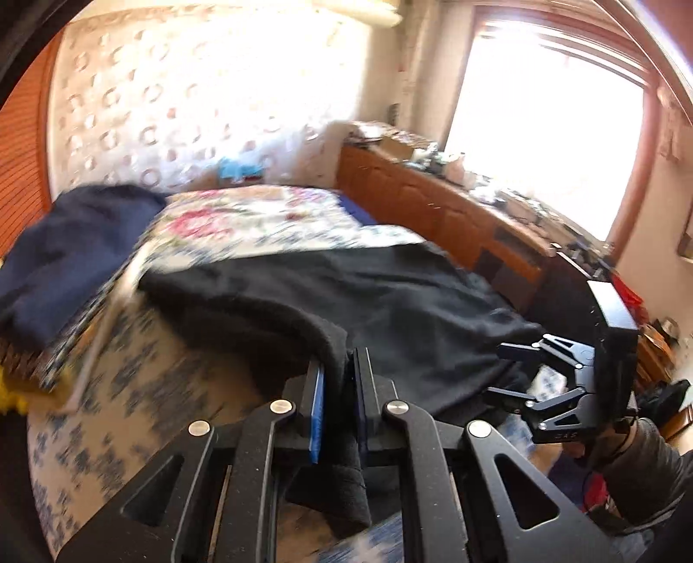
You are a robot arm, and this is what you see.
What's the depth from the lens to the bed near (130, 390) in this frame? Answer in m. Roughly 0.163 m from the viewpoint.
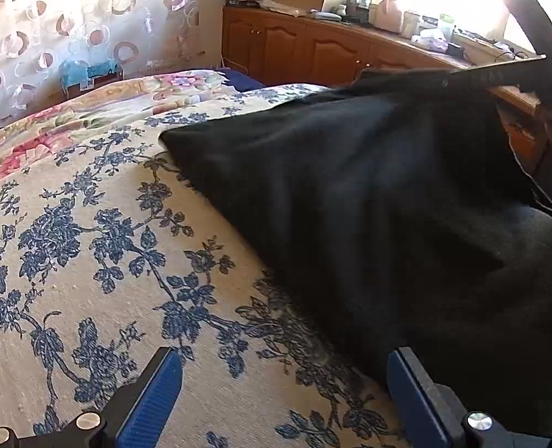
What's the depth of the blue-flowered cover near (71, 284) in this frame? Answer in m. Roughly 0.160 m from the viewpoint.
